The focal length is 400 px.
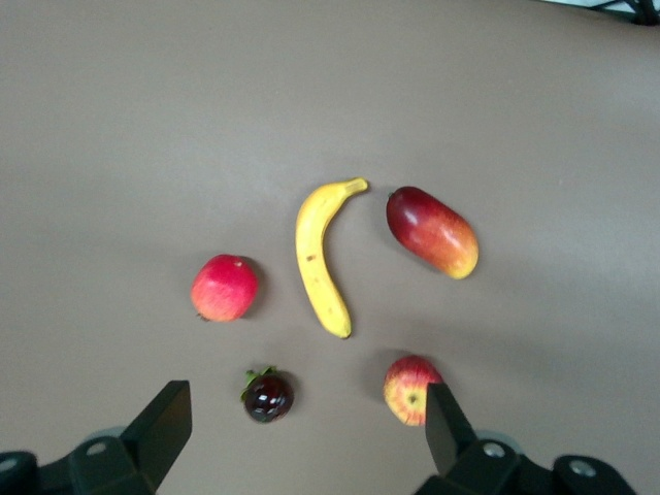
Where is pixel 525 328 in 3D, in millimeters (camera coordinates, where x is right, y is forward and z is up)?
(228, 471, -91)

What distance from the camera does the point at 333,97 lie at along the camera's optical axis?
0.48 metres

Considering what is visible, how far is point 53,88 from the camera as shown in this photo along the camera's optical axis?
1.758ft

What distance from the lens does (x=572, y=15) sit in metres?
0.44

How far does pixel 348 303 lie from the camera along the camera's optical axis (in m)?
0.50

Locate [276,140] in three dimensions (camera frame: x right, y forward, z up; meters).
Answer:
(-0.070, 0.498, 0.139)

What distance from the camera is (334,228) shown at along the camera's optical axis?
496 mm

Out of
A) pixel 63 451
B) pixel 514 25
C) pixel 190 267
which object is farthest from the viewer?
pixel 63 451

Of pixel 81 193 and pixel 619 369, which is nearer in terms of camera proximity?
pixel 619 369

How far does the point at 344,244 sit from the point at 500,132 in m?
0.22

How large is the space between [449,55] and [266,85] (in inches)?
8.69

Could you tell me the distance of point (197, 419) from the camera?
1.777 ft

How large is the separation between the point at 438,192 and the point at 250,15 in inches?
12.52

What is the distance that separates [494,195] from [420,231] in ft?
0.37

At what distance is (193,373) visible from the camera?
538 mm

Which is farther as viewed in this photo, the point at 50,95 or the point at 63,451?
the point at 63,451

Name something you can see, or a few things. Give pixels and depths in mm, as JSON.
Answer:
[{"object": "banana", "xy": [321, 259], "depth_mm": 466}, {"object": "apple", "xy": [409, 389], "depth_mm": 434}]

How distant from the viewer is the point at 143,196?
20.82 inches
